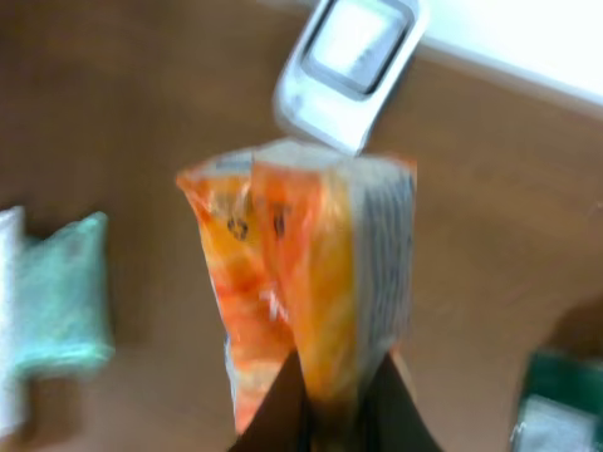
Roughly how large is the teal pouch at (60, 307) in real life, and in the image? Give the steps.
Actual span ≈ 12.6 cm
Endpoints: (57, 232), (64, 375)
Span in pixels = √((64 - 57)² + (375 - 232)²) = 143 px
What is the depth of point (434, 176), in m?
0.394
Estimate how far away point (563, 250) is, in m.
0.379
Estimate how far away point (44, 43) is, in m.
0.424
